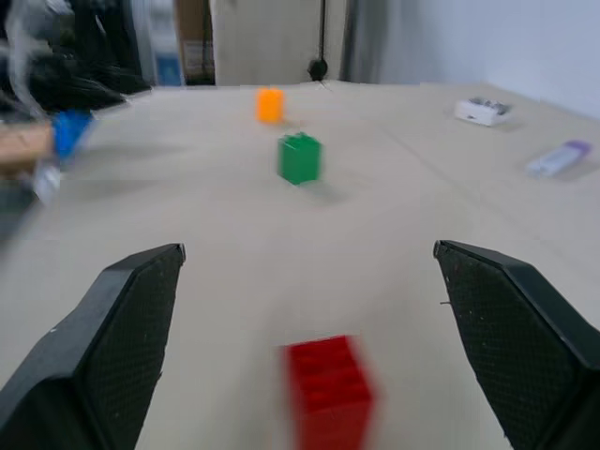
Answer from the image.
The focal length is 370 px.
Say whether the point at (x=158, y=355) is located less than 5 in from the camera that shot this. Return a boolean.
True
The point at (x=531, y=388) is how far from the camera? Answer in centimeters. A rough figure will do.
6 cm
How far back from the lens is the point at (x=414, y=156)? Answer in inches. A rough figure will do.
18 in
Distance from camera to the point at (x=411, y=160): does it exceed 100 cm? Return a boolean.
False
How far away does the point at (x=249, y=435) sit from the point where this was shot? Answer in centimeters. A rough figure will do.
16 cm
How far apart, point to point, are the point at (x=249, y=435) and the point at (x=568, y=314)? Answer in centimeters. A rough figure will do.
14 cm
